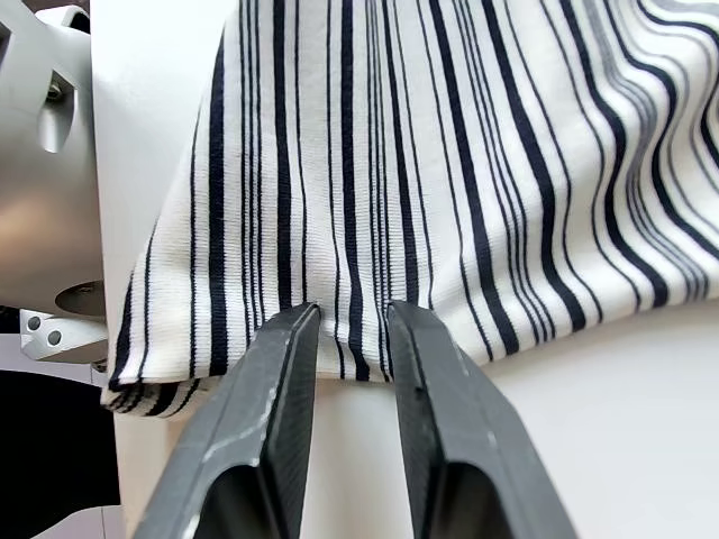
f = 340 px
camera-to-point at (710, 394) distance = 0.09 metres
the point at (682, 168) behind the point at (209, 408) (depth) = 0.03 metres
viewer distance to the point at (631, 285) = 0.09 metres
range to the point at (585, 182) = 0.09 metres
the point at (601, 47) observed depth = 0.09 metres
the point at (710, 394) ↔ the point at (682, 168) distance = 0.06 metres
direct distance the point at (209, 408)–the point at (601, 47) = 0.13 metres
